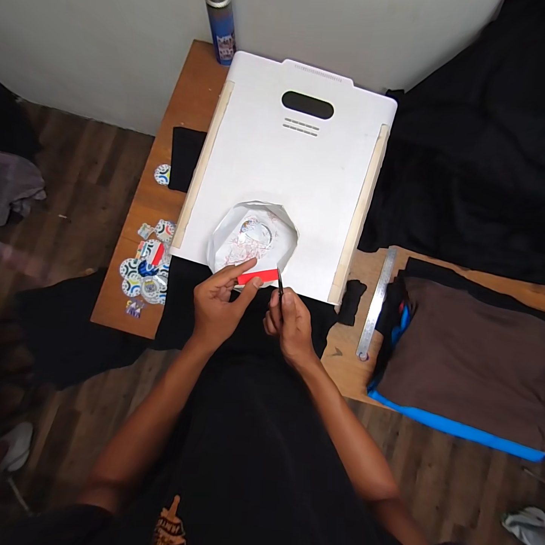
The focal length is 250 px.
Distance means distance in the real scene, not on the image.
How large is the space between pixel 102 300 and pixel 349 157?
73.5 centimetres

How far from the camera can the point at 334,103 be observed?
578 mm

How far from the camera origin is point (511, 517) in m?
1.401

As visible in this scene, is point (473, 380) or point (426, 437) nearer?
point (473, 380)

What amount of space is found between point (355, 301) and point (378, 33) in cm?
67.9

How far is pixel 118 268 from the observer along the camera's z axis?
27.80 inches

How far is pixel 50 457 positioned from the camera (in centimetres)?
133.3

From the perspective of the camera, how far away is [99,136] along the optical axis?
5.268 ft

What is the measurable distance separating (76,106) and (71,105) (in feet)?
0.096

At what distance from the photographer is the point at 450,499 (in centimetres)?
144.9

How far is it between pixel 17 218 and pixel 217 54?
163.2cm

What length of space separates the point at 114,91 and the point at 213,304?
1817mm

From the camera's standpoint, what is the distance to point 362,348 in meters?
0.707

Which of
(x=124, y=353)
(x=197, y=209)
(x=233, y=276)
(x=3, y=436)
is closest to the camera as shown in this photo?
(x=233, y=276)

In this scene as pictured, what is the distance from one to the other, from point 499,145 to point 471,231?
0.643 ft

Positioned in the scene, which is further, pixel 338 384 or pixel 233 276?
pixel 338 384

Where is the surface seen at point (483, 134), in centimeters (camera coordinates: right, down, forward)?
(39.7, -25.9, 47.1)

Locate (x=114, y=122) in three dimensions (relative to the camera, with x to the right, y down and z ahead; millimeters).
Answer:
(-1000, -948, 1583)

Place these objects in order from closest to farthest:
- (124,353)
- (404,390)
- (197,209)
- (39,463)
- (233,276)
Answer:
(233,276) < (197,209) < (404,390) < (124,353) < (39,463)

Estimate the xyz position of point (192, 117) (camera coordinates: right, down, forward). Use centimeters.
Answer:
(-24.2, -46.8, 75.8)

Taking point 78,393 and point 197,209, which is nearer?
point 197,209

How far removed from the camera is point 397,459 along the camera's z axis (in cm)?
143.5

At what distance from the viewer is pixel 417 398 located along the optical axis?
65.6cm
